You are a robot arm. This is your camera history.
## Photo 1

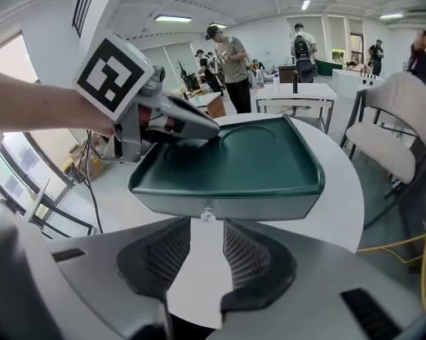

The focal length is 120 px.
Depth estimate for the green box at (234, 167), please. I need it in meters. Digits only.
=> 0.145
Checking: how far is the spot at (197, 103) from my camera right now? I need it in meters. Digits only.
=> 1.347
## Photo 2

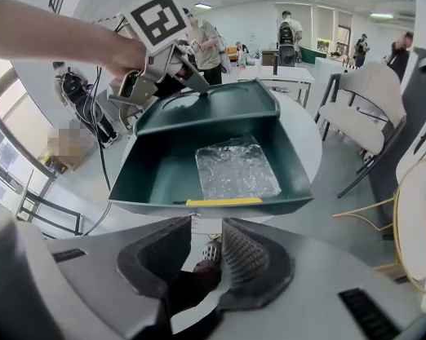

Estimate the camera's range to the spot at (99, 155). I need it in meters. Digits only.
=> 1.753
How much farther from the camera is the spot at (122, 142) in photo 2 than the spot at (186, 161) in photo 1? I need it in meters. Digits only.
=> 1.626
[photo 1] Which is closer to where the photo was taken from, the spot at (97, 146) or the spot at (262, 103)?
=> spot at (262, 103)
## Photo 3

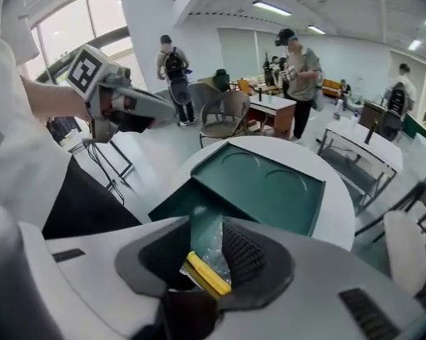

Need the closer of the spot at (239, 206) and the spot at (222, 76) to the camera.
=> spot at (239, 206)
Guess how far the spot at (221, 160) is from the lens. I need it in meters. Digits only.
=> 0.304
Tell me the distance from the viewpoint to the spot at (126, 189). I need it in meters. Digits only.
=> 1.401
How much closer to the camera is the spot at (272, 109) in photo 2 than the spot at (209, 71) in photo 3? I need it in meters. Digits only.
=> 3.084
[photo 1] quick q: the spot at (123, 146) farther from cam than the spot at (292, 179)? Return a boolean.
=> true
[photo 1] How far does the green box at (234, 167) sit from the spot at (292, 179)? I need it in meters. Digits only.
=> 0.065
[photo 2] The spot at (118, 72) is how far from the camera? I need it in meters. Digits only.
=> 0.119
